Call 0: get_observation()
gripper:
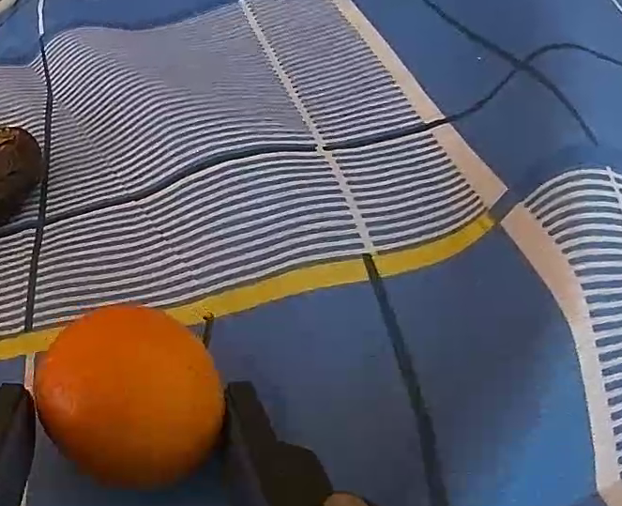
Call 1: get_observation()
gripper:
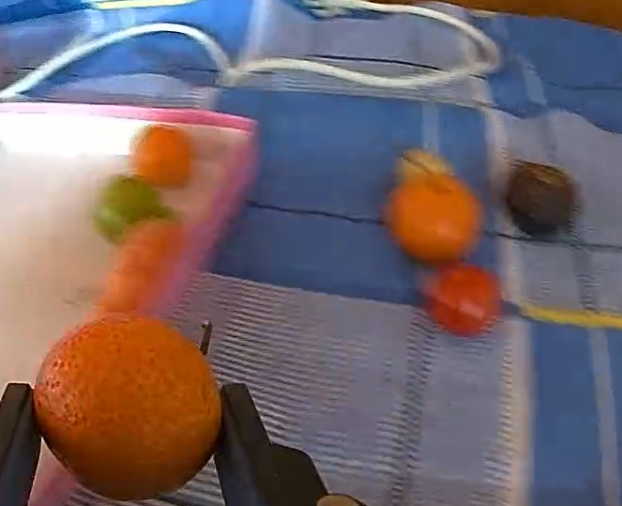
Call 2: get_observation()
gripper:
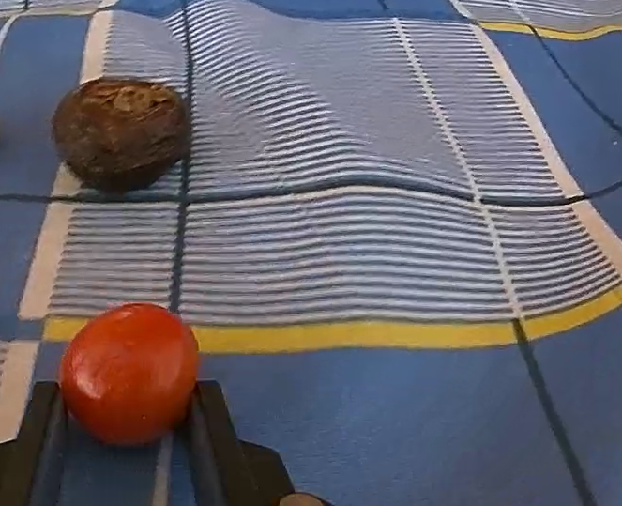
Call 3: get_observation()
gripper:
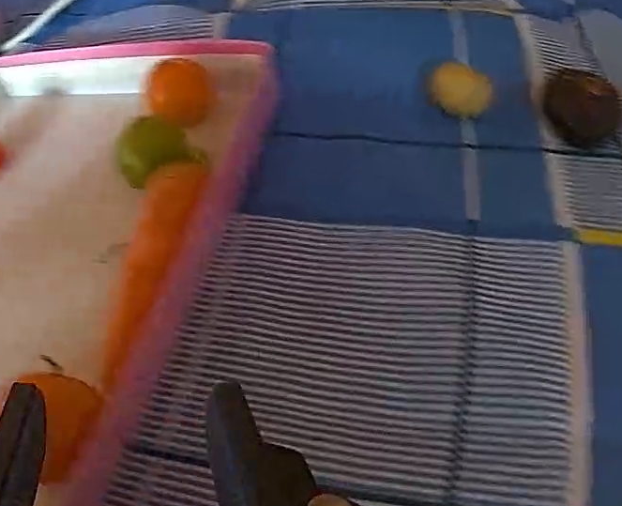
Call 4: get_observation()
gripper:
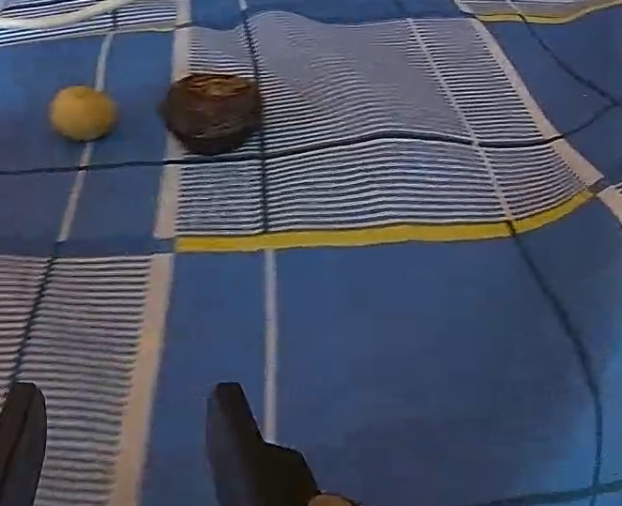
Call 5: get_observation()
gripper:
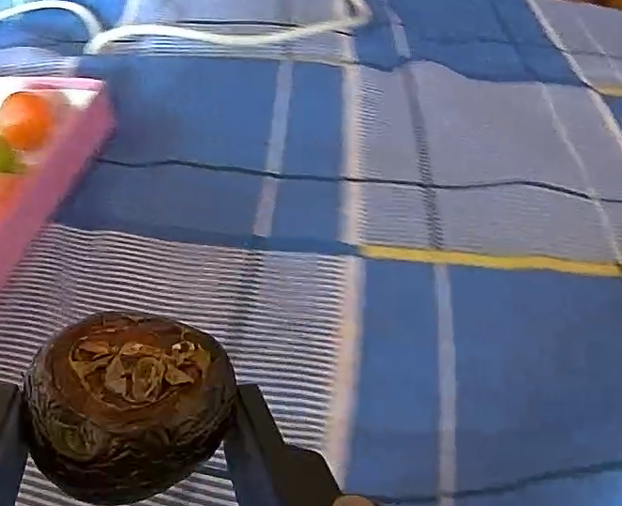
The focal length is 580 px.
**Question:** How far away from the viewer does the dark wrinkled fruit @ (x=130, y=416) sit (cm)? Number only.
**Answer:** 9.8

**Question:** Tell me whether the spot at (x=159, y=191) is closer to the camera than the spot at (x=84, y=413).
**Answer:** No.

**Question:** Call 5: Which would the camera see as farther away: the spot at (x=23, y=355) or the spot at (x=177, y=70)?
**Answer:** spot at (x=177, y=70)

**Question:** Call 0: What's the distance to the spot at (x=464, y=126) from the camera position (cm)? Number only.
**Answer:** 18.1

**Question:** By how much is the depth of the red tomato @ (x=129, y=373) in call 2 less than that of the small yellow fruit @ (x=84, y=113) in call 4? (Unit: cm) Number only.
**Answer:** 12.7

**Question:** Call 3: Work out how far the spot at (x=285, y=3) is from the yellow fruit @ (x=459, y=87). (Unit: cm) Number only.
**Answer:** 12.0

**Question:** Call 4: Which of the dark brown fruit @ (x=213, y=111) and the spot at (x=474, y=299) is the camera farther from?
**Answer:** dark brown fruit @ (x=213, y=111)

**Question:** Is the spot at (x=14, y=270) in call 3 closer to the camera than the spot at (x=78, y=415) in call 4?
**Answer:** No.

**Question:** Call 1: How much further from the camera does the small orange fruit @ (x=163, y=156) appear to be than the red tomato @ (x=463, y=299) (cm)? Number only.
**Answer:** 5.8

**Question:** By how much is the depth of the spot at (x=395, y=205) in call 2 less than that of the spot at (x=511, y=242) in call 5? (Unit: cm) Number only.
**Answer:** 7.8

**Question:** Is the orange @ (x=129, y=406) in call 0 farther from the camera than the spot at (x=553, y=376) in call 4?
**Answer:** No.

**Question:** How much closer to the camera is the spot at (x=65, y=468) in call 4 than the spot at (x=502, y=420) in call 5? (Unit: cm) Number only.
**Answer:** 4.5

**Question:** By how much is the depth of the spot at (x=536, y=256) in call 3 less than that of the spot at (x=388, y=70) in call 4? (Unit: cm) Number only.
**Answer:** 6.1

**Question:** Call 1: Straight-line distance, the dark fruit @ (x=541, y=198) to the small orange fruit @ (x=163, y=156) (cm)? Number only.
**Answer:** 18.8

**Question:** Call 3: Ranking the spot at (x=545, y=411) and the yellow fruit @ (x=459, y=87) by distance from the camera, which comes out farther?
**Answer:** yellow fruit @ (x=459, y=87)

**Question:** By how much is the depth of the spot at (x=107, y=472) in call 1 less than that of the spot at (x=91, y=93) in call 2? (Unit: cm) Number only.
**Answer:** 6.8

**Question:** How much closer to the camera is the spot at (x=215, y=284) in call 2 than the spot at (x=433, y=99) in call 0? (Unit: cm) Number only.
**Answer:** 4.2

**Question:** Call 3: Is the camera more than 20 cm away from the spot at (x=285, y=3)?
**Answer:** Yes.

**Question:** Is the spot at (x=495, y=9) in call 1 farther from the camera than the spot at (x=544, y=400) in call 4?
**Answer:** Yes.

